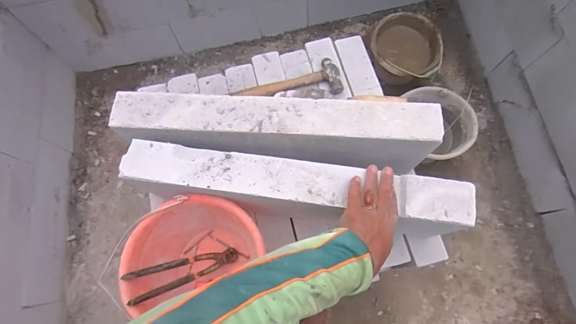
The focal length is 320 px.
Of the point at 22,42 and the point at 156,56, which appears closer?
the point at 22,42

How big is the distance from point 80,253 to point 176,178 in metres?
0.954

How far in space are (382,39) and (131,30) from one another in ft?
3.334

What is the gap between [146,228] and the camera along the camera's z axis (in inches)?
22.52

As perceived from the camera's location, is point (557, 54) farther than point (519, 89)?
No

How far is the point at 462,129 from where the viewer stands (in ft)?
3.928

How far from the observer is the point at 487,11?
1.292 meters

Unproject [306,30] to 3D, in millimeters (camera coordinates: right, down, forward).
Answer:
(85, -614, 1518)

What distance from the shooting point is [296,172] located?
1.794 ft

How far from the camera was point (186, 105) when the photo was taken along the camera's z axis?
58.9cm

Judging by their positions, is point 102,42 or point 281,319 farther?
point 102,42

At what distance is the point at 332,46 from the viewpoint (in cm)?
85.6

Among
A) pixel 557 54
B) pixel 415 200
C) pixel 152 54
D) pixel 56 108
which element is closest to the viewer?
pixel 415 200

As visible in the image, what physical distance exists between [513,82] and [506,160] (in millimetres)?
299

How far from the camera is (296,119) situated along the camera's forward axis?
0.576m

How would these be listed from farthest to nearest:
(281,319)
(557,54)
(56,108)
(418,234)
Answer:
(56,108) > (557,54) > (418,234) > (281,319)

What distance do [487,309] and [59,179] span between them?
63.58 inches

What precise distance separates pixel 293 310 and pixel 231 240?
14.79 inches

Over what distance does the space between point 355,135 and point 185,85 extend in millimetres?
478

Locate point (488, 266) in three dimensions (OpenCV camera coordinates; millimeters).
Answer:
(751, 390, 1216)

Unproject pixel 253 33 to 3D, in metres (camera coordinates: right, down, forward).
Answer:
(-0.158, -0.584, 1.480)

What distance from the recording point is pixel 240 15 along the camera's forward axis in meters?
1.379

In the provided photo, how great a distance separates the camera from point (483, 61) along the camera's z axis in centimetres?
136.9
